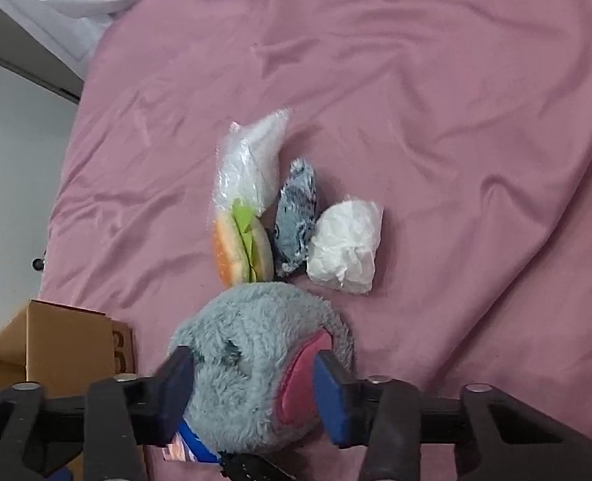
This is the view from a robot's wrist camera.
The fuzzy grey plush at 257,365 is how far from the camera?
around 19.8 centimetres
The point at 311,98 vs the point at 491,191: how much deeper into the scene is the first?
around 11.4 centimetres
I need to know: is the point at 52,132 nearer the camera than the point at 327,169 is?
no
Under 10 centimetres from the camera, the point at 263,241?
no
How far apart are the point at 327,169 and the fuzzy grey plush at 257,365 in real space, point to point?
around 13.1 centimetres
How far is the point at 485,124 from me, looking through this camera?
around 21.2 centimetres
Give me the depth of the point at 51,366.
around 28.9 centimetres
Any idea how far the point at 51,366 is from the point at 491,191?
around 30.0 centimetres
